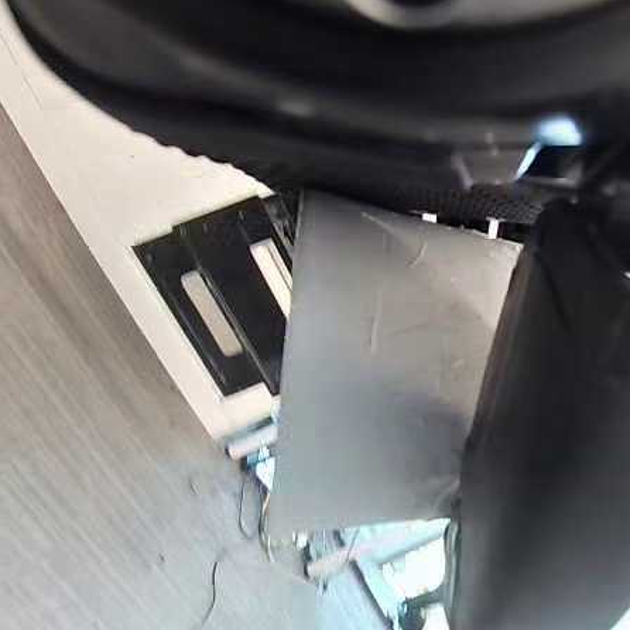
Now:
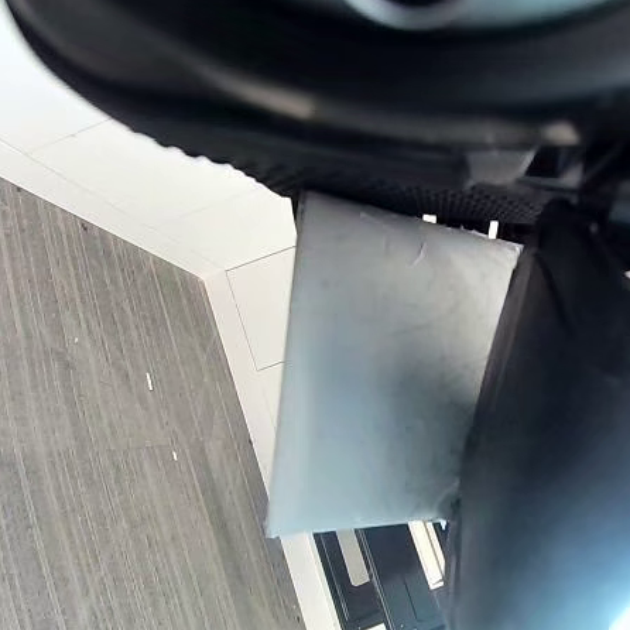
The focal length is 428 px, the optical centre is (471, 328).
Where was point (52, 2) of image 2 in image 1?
on the gripper
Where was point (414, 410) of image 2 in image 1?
moved
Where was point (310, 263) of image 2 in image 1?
moved
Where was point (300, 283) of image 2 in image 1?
moved
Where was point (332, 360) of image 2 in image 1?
moved
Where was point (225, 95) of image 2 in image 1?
on the gripper
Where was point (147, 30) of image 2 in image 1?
on the gripper
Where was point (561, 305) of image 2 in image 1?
on the gripper
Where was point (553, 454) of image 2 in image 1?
on the gripper
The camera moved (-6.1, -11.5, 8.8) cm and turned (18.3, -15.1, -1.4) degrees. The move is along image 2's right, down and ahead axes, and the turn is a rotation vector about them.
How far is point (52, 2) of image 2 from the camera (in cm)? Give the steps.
Match in image 1: it moves with the camera, so can't triangulate
Estimated depth ≈ 4.2 cm
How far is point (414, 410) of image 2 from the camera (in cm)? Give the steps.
Match in image 1: it moved, so can't triangulate
Estimated depth ≈ 8.6 cm
